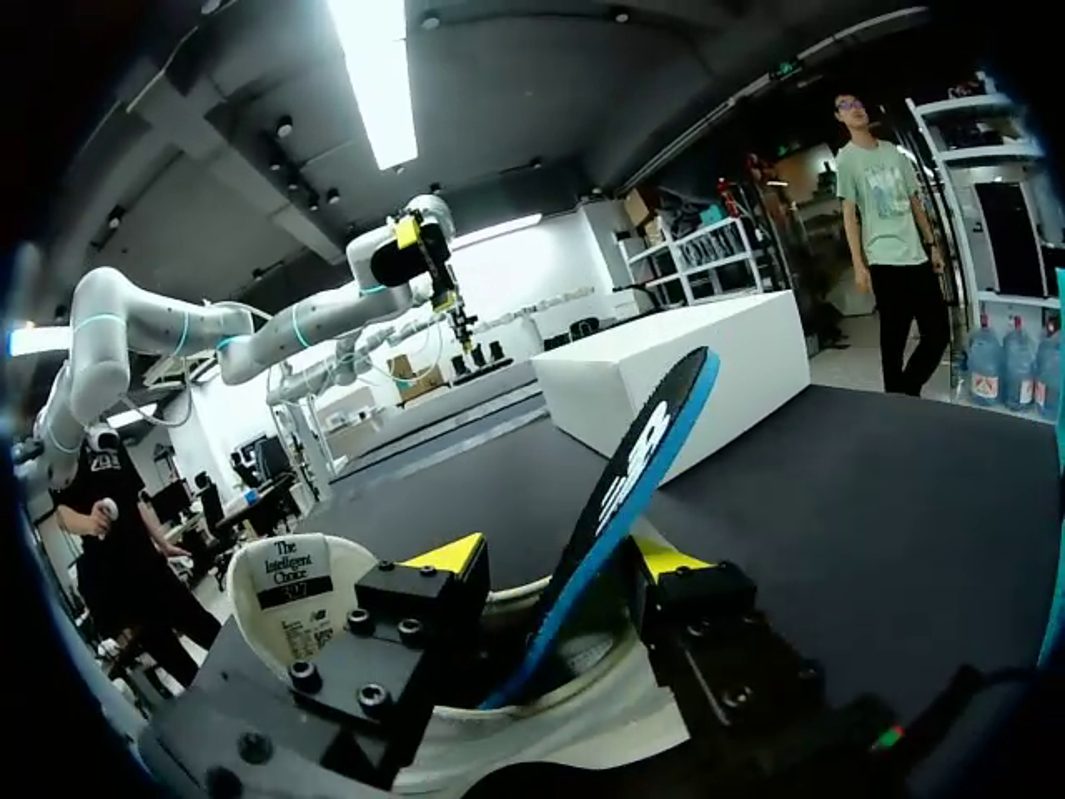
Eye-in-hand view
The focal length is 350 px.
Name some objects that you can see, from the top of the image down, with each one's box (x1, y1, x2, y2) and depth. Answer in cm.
1. cardboard box: [624, 190, 654, 228]; 411.4 cm
2. white metal rack: [622, 218, 764, 306]; 348.7 cm
3. cardboard box: [641, 218, 664, 246]; 410.0 cm
4. white box: [607, 290, 652, 320]; 347.6 cm
5. white box: [532, 291, 810, 483]; 40.4 cm
6. cardboard box: [388, 355, 446, 403]; 410.7 cm
7. computer monitor: [256, 436, 291, 481]; 168.1 cm

